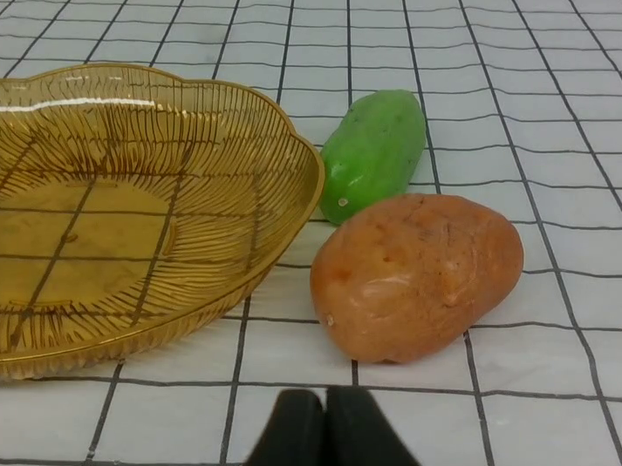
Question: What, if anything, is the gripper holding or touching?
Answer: Nothing.

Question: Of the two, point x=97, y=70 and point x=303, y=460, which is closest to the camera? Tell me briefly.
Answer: Point x=303, y=460, it seems.

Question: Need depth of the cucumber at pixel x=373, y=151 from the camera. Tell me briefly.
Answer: Around 396 mm.

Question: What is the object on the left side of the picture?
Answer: It is a translucent amber basket or bowl with ribbed sides and a scalloped rim.

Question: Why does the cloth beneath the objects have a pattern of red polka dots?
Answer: The cloth does not have red polka dots; it is white with a grid of dark lines.

